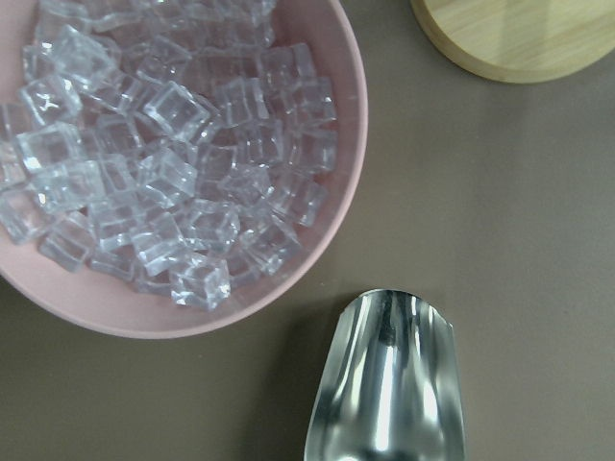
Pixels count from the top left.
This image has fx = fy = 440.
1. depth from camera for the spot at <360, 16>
Around 0.286 meters
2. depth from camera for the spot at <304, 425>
Around 0.317 meters
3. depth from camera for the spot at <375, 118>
Around 0.292 meters
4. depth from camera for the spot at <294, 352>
Around 0.312 meters
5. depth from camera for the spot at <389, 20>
Around 0.285 meters
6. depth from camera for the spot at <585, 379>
Around 0.302 meters
